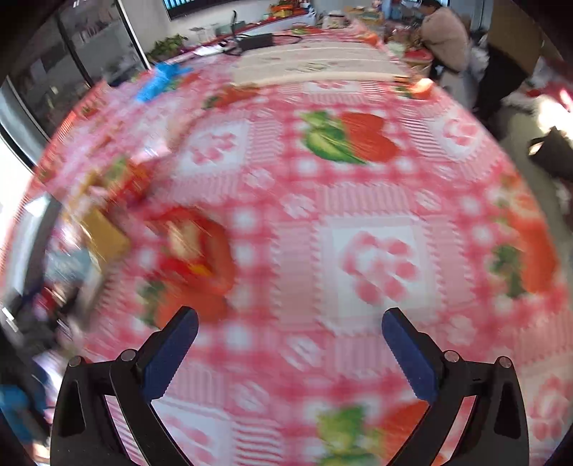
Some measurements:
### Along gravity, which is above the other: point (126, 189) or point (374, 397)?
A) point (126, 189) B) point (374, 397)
A

